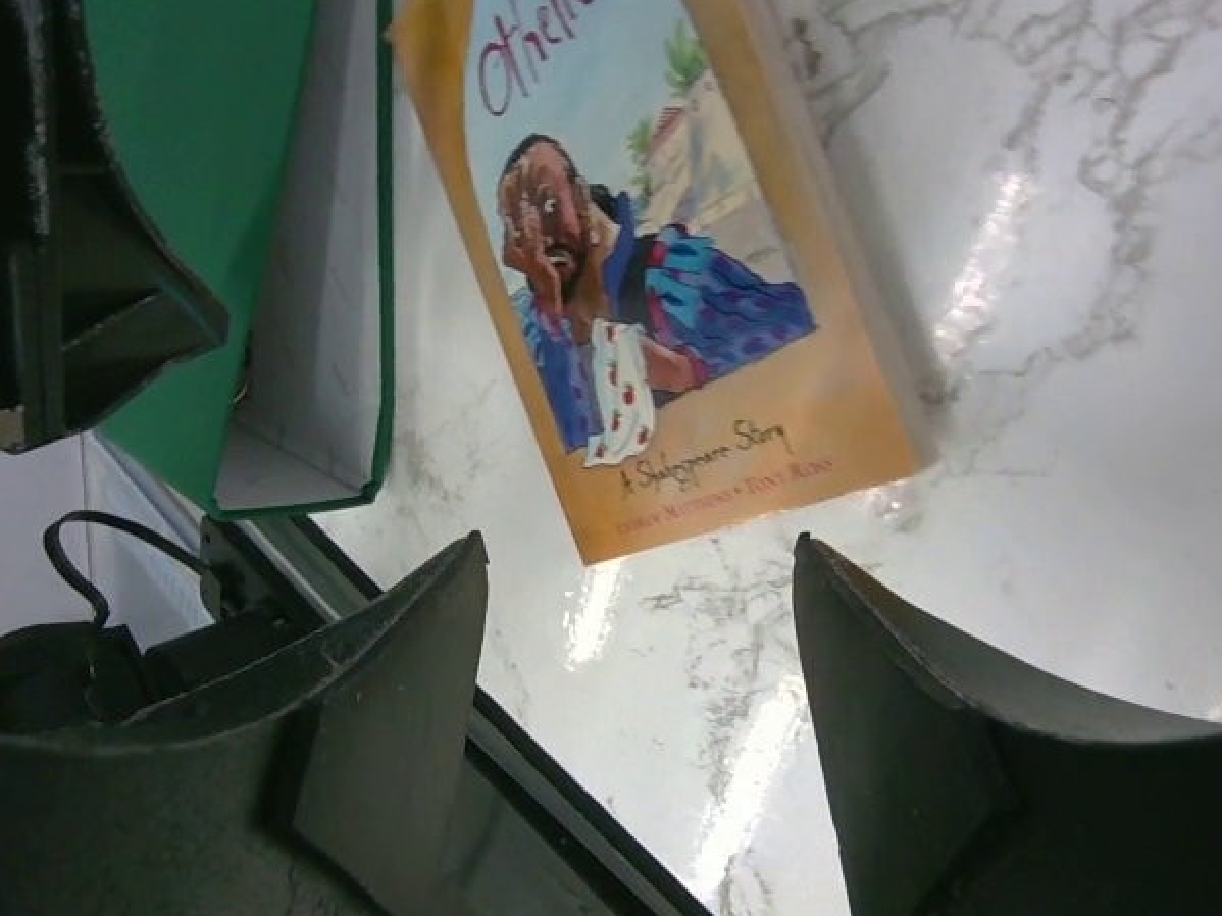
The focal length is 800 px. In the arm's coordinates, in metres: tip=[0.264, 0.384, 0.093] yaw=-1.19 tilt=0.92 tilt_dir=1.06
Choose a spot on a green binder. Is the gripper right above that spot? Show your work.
Green binder: pixel (219, 72)
Spot straight below the gripper: (801, 491)
Gap right in the picture: about -0.225 m
Gap up in the picture: about 0.129 m
Picture right, in the arm's axes = (cos(yaw), sin(yaw)) = (cos(-1.19), sin(-1.19)) = (0.372, -0.928)
Picture up, in the arm's axes = (-sin(yaw), cos(yaw)) = (0.928, 0.372)
Move = gap right * picture right + gap up * picture up = -0.225 * (0.372, -0.928) + 0.129 * (0.928, 0.372) = (0.036, 0.257) m
Target = tip + move = (0.264, 0.384) + (0.036, 0.257) = (0.300, 0.641) m
Length of the move = sqrt(0.036^2 + 0.257^2) = 0.260 m
Lined up (within 0.02 m)? 0.260 >= 0.02, so no
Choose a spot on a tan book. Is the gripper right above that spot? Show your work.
Tan book: pixel (678, 286)
Spot straight below the gripper: (801, 491)
Gap right in the picture: about -0.038 m
Gap up in the picture: about 0.050 m
Picture right, in the arm's axes = (cos(yaw), sin(yaw)) = (cos(-1.19), sin(-1.19)) = (0.372, -0.928)
Picture up, in the arm's axes = (-sin(yaw), cos(yaw)) = (0.928, 0.372)
Move = gap right * picture right + gap up * picture up = -0.038 * (0.372, -0.928) + 0.050 * (0.928, 0.372) = (0.032, 0.054) m
Target = tip + move = (0.264, 0.384) + (0.032, 0.054) = (0.296, 0.438) m
Length of the move = sqrt(0.032^2 + 0.054^2) = 0.063 m
Lined up (within 0.02 m)? 0.063 >= 0.02, so no
